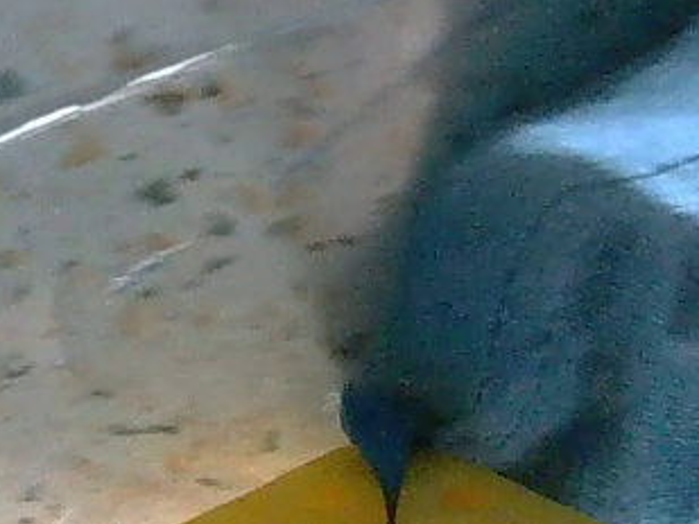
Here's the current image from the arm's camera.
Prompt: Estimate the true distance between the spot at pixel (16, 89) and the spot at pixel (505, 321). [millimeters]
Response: 49 mm

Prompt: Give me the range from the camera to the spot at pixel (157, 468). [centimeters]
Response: 9.1 cm

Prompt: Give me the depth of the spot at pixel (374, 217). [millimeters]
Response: 78 mm

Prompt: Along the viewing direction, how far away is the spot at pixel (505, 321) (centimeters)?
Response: 8.6 cm

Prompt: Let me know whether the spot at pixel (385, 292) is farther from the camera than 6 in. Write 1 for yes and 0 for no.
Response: 0

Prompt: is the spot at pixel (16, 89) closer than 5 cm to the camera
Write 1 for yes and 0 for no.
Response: 0

